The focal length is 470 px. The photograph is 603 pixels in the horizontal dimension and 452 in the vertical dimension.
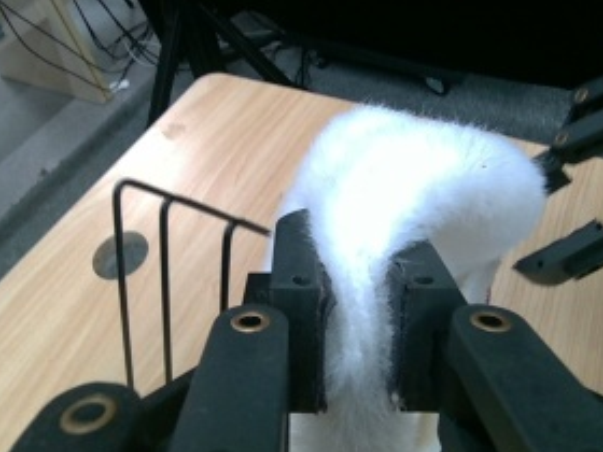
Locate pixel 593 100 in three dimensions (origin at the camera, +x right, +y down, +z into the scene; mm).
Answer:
(136, -59, 217)

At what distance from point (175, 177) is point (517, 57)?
3.712 feet

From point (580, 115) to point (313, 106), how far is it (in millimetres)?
297

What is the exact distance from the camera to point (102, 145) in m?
1.405

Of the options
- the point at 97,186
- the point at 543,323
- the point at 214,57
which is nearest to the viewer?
the point at 543,323

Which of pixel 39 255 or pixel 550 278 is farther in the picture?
pixel 39 255

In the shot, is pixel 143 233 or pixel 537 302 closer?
pixel 537 302

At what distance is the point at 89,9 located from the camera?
1.873 metres

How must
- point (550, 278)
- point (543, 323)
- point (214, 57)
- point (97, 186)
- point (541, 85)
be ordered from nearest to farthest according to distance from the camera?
1. point (550, 278)
2. point (543, 323)
3. point (97, 186)
4. point (541, 85)
5. point (214, 57)

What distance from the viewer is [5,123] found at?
152.2 cm

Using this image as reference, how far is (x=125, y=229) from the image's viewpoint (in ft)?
1.358

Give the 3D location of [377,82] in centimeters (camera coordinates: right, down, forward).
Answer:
(23.8, -44.6, 145.4)

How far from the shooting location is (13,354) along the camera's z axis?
35.2cm

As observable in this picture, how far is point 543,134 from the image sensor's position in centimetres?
122.1

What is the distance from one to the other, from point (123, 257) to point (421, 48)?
120.7cm

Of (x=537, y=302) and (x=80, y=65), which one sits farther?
(x=80, y=65)

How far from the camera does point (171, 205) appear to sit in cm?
42.4

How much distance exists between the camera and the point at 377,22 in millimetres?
1346

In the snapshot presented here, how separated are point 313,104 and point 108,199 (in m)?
0.224

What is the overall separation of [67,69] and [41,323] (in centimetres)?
132.3

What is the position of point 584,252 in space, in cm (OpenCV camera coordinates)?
(11.7, 1.1, 19.4)

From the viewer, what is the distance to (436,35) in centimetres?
129.6

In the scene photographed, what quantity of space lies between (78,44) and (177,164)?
1197 millimetres
